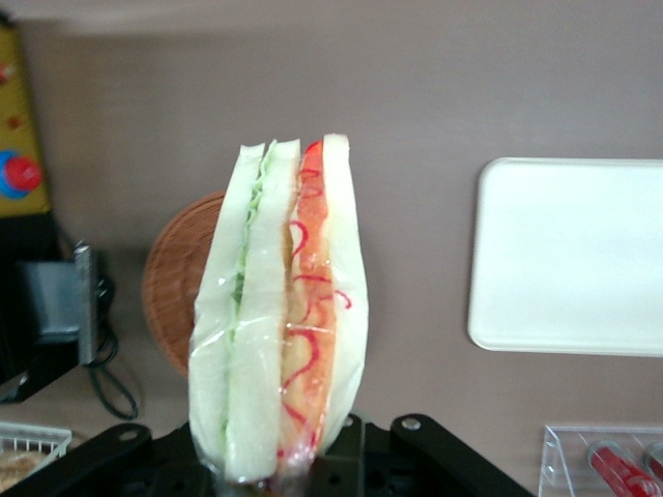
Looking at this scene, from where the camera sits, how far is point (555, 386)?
1.923 ft

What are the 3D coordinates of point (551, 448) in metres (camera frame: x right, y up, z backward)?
(0.329, -0.295, -0.604)

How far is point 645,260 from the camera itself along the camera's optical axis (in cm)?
54.2

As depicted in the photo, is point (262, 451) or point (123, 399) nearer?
point (262, 451)

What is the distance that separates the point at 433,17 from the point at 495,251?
1.033ft

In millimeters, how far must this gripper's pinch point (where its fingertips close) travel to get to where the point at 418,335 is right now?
446

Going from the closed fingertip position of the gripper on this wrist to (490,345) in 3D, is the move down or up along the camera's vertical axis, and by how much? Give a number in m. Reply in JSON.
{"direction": "down", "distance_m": 0.079}

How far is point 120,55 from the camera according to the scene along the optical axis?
1.751ft

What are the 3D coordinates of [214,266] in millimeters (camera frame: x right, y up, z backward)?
(-39, -4, -132)

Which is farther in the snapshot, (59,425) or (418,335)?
(59,425)

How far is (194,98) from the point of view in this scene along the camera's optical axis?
1.767 ft

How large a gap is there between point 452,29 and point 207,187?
383 millimetres

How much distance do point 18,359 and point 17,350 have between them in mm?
12

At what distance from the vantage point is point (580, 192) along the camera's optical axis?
53.0cm

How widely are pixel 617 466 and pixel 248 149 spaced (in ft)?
2.254

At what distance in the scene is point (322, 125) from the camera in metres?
0.536

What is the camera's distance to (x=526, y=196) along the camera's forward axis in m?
0.535

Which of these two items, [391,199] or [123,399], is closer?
[391,199]

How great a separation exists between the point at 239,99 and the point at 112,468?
1.691 ft

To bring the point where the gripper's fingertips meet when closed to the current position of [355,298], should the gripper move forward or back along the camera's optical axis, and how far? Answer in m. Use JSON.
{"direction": "back", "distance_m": 0.037}

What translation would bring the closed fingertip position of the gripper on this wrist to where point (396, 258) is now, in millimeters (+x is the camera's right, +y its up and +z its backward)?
(99, 47, -401)

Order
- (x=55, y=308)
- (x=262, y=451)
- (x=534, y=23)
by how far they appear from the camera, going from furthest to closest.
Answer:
1. (x=55, y=308)
2. (x=534, y=23)
3. (x=262, y=451)

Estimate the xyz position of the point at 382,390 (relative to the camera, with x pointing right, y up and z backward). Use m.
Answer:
(0.073, -0.206, -0.603)

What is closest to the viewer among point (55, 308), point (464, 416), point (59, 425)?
point (55, 308)

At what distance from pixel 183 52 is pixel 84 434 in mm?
605

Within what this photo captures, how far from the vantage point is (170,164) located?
1.824 ft

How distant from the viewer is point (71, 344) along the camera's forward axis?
0.563m
